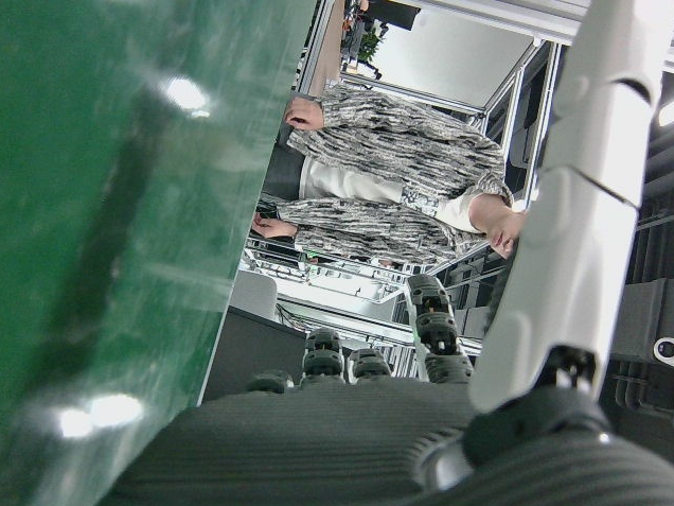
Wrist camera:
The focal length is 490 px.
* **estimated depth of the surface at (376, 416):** 10 centimetres
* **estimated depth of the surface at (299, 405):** 10 centimetres
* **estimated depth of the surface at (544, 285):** 8 centimetres
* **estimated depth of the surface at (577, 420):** 8 centimetres
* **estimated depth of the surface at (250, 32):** 17 centimetres
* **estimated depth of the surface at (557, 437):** 7 centimetres
